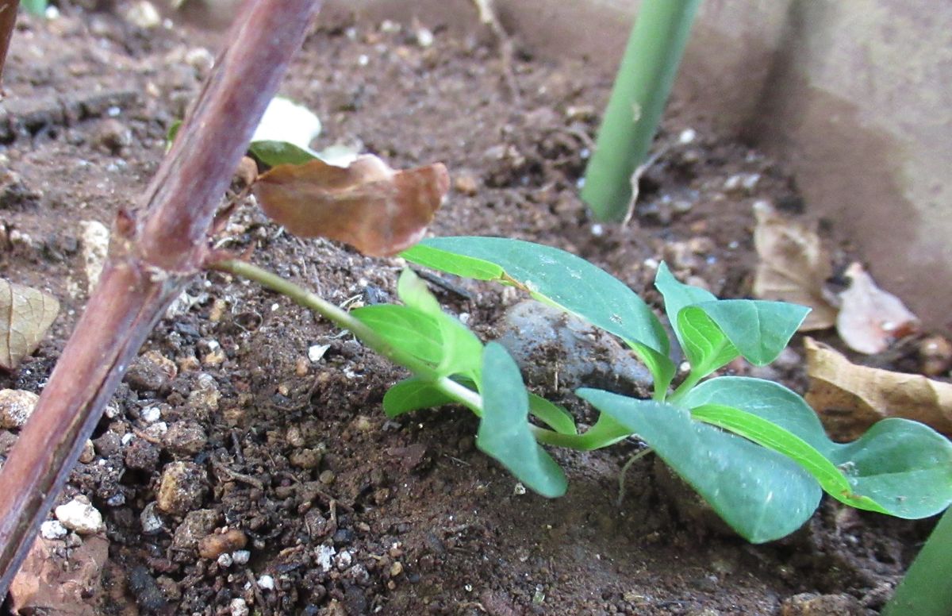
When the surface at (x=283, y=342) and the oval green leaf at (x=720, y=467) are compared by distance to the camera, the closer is the oval green leaf at (x=720, y=467).
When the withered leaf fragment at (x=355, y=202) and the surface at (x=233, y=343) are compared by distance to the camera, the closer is the withered leaf fragment at (x=355, y=202).
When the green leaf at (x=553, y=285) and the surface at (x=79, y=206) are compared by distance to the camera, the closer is the green leaf at (x=553, y=285).
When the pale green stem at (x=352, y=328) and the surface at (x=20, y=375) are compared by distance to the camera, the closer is the pale green stem at (x=352, y=328).
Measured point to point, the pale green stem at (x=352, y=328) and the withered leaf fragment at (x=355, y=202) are 21 mm apart.
